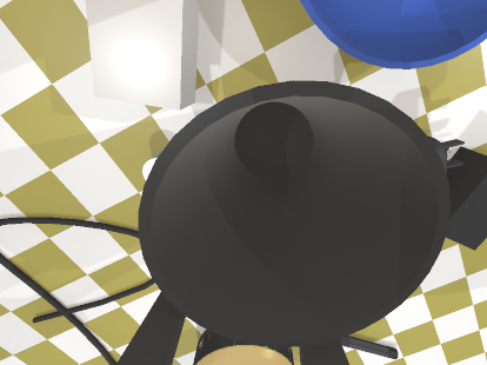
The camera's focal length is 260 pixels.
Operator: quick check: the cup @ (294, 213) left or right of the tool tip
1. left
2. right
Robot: 2. right
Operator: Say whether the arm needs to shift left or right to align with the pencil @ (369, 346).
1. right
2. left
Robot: 1. right
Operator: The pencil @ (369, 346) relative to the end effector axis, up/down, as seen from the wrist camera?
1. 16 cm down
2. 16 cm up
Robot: 1. 16 cm down
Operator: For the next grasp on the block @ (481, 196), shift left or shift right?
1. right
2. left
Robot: 1. right
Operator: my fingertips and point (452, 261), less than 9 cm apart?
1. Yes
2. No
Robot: 2. No
